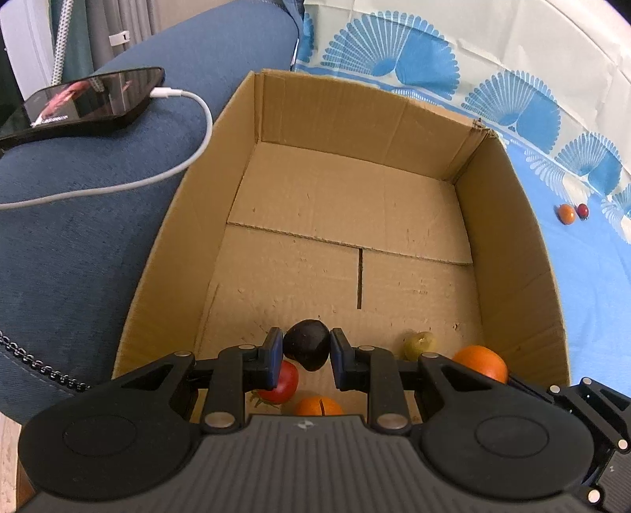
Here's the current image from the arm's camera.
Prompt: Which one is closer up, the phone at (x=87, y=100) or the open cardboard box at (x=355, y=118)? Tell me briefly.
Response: That would be the phone.

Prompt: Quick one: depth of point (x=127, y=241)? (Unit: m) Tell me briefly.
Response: Depth: 0.15 meters.

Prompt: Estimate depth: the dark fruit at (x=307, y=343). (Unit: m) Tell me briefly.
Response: The depth is 0.14 meters.

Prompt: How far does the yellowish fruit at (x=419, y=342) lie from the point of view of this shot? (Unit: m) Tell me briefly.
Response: 0.22 meters, roughly.

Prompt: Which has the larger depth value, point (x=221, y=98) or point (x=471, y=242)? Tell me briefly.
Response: Point (x=471, y=242) sits farther back.

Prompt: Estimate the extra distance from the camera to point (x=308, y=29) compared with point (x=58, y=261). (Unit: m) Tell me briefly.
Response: I'd say 0.31 meters.

